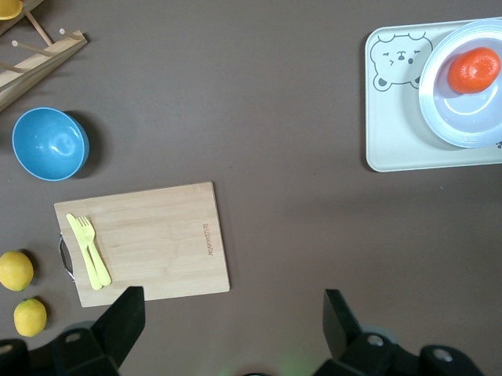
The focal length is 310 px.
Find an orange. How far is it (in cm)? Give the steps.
Position in the image: (474, 70)
Endpoints: (465, 52), (483, 89)
Size in the image = sqrt((483 - 465)**2 + (89 - 52)**2) = 41 px
Physical size ~ 7.1 cm
Depth = focal length * physical size / size in the image = 310 * 7.1 / 41 = 53.7 cm
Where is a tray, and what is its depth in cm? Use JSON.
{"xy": [401, 142], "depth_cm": 59.6}
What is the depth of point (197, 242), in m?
0.628
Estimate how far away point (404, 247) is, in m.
0.638
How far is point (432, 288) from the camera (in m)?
0.655
